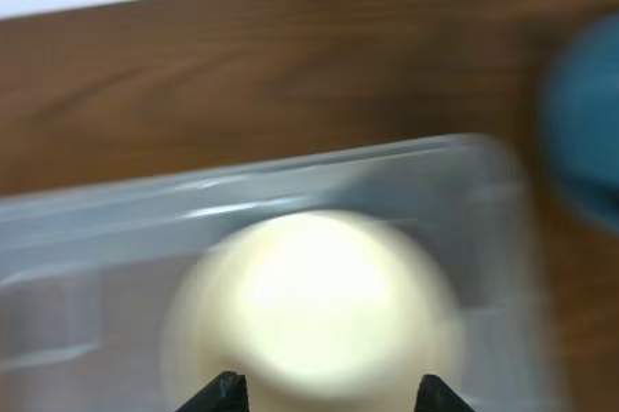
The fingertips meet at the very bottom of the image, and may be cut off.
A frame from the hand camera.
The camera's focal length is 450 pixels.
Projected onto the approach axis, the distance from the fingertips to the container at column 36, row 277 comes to 25 centimetres.
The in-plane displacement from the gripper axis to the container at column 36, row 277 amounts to 24 centimetres left and 10 centimetres down.
